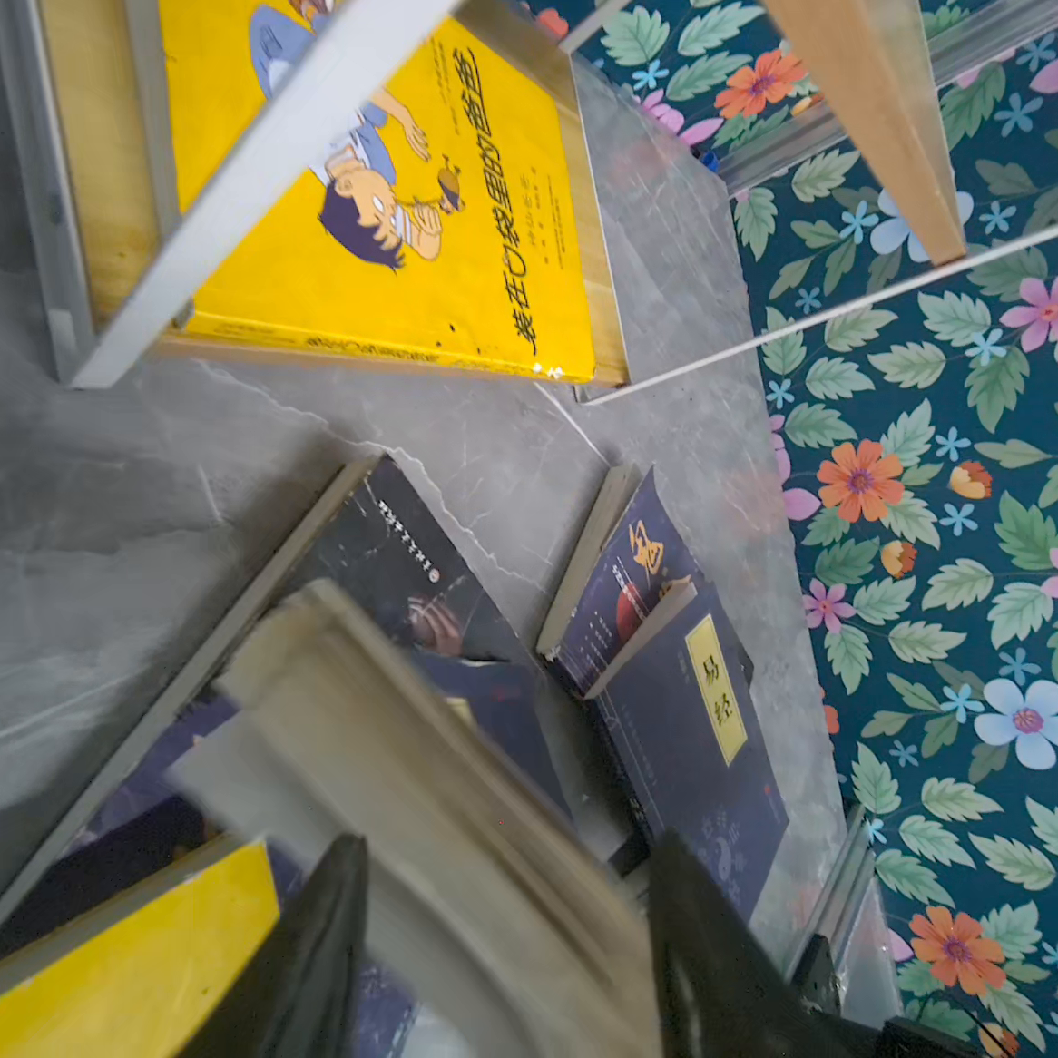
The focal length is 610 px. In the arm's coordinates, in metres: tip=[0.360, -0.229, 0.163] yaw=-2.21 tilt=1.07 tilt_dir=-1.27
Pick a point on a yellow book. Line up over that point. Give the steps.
Yellow book: pixel (418, 254)
Going straight down, the gripper lands at: (176, 814)
Offset right in the image ≈ 0.043 m
Offset up in the image ≈ 0.187 m
Image right, in the arm's axes = (cos(yaw), sin(yaw)) = (cos(-2.21), sin(-2.21)) = (-0.597, -0.803)
Image up, in the arm's axes = (-sin(yaw), cos(yaw)) = (0.803, -0.597)
Move = offset right × image right + offset up × image up = 0.043 × (-0.597, -0.803) + 0.187 × (0.803, -0.597) = (0.124, -0.146) m
Target = tip + move = (0.360, -0.229) + (0.124, -0.146) = (0.484, -0.375) m
Length of the move = √(0.124² + (-0.146)²) = 0.192 m
Lined up before moving (within 0.02 m)? 0.192 ≥ 0.02, so no
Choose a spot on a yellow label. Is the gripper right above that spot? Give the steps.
Yellow label: pixel (703, 640)
Going straight down, the gripper lands at: (176, 814)
Offset right in the image ≈ 0.299 m
Offset up in the image ≈ 0.074 m
Image right, in the arm's axes = (cos(yaw), sin(yaw)) = (cos(-2.21), sin(-2.21)) = (-0.597, -0.803)
Image up, in the arm's axes = (-sin(yaw), cos(yaw)) = (0.803, -0.597)
Move = offset right × image right + offset up × image up = 0.299 × (-0.597, -0.803) + 0.074 × (0.803, -0.597) = (-0.119, -0.284) m
Target = tip + move = (0.360, -0.229) + (-0.119, -0.284) = (0.241, -0.513) m
Length of the move = √((-0.119)² + (-0.284)²) = 0.308 m
Lined up (within 0.02 m)? 0.308 ≥ 0.02, so no
